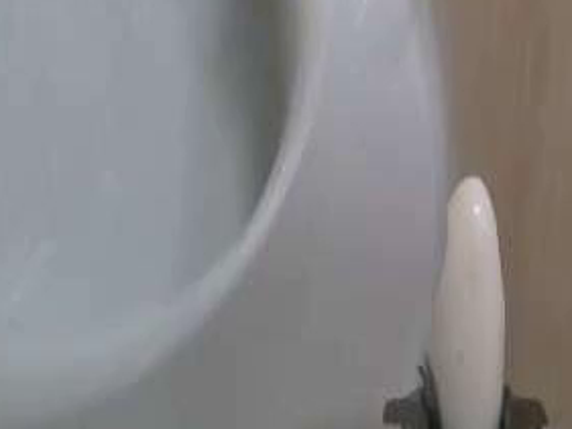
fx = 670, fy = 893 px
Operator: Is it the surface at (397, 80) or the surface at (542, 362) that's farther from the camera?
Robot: The surface at (542, 362).
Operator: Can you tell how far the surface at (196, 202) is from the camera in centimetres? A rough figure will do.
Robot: 31 cm.
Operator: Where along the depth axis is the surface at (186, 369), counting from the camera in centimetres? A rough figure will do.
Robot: 23 cm.
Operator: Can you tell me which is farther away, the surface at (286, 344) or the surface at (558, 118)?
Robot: The surface at (558, 118).
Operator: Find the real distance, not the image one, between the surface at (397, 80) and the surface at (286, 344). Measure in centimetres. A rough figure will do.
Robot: 11 cm.
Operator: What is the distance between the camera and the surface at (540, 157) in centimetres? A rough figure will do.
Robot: 56 cm.
